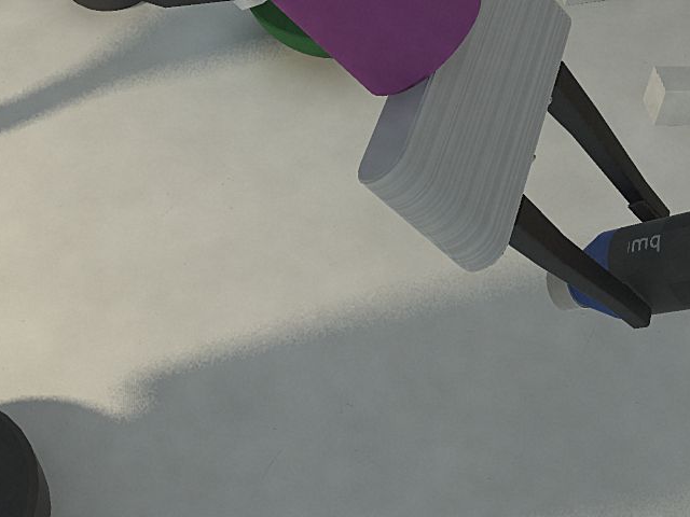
more distant of the bottle near (687,260) / the cube near (675,95) = The cube.
more distant of the spot at (369,113) / the spot at (295,381) = The spot at (369,113).
more distant of the spot at (375,149) / the spot at (542,138) = The spot at (542,138).
more distant of the spot at (398,68) / the spot at (356,167) = The spot at (356,167).
the spot at (499,137) z distance from camera = 35.8 centimeters.
the cube near (675,95)–the bottle near (687,260) distance = 33.2 centimeters.
